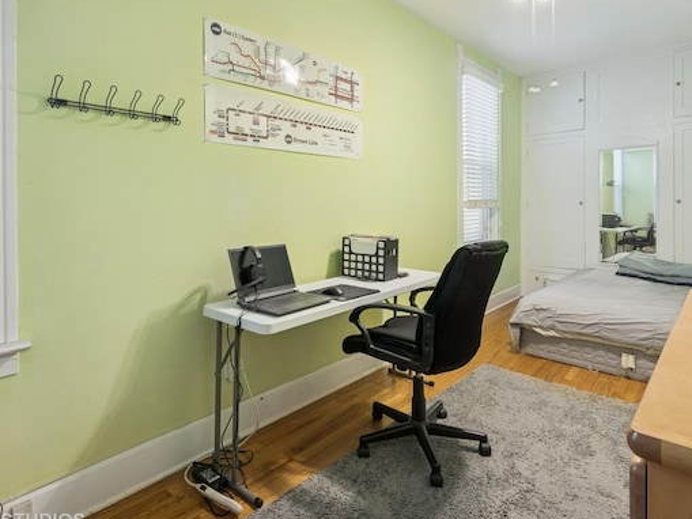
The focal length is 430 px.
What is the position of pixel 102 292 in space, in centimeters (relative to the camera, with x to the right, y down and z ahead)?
(-98, 13, 168)

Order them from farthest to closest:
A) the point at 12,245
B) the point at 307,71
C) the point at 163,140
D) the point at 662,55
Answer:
the point at 662,55 > the point at 307,71 > the point at 163,140 > the point at 12,245

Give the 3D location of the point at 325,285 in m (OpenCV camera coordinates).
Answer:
(-0.12, 0.15, 2.44)

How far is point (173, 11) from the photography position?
185 cm

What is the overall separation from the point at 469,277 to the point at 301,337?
114 cm

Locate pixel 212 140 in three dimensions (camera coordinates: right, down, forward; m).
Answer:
(-0.64, -0.57, 2.03)

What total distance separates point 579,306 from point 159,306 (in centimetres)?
291

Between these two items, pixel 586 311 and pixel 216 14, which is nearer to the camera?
pixel 216 14

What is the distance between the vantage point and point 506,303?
5.08 metres

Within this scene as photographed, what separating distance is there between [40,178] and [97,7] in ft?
2.32

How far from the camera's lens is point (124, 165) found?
172cm

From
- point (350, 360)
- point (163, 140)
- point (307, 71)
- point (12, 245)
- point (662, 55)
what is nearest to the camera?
point (12, 245)

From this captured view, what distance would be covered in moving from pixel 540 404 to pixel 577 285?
5.33 feet

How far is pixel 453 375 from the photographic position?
306 cm

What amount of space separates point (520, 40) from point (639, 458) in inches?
169

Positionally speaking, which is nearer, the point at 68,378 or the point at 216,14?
the point at 68,378

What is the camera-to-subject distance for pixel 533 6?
3341 millimetres

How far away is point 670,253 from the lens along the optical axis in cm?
451

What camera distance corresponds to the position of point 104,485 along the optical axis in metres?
1.68

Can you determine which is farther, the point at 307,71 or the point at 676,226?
the point at 676,226

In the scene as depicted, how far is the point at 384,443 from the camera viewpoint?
7.13 ft

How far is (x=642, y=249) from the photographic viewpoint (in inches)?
184

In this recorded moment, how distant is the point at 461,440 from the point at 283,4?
250 cm
